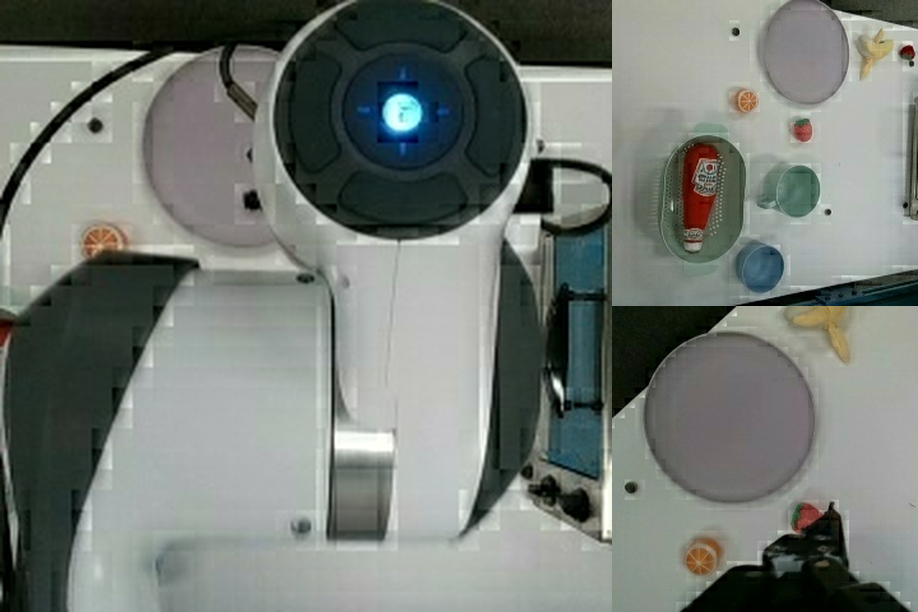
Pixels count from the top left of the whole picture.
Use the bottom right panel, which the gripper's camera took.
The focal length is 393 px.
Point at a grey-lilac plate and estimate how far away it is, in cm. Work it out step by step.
Pixel: (729, 416)
Opposite edges: (729, 332), (729, 501)
Span in the image = 501 - 332 = 169 px
Real span ≈ 24.1 cm
Depth = focal length * real span / span in the image = 393 * 24.1 / 169 = 56.0 cm
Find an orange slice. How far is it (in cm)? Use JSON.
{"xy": [701, 556], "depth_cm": 56.5}
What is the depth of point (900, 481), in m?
0.59
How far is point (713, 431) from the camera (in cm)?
56.1
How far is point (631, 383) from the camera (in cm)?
132.5
